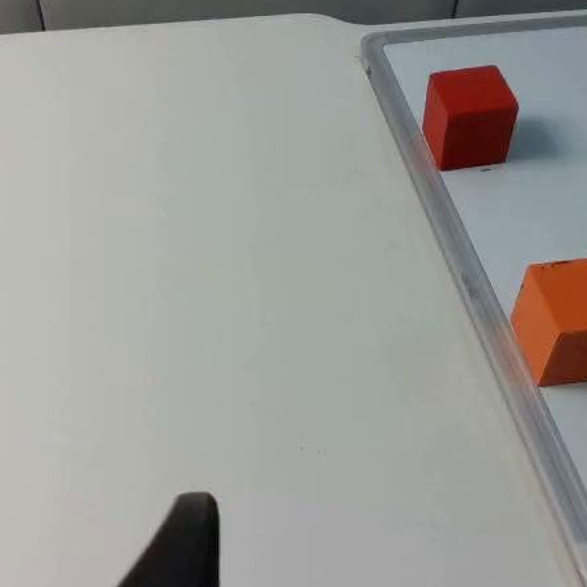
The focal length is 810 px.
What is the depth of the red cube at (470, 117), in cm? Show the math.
Real size: about 6.7 cm
Opposite edges: (464, 70), (476, 165)
Apparent size = sqrt((476 - 464)^2 + (165 - 70)^2) = 96 px
Depth = focal length * real size / apparent size = 810 * 6.7 / 96 = 56.5 cm
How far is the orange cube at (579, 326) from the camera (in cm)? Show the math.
Real size: about 6.7 cm
Opposite edges: (572, 260), (586, 379)
Apparent size = sqrt((586 - 572)^2 + (379 - 260)^2) = 120 px
Depth = focal length * real size / apparent size = 810 * 6.7 / 120 = 45.2 cm
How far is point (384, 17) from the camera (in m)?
0.812
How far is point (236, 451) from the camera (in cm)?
44.5
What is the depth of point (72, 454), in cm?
44.6
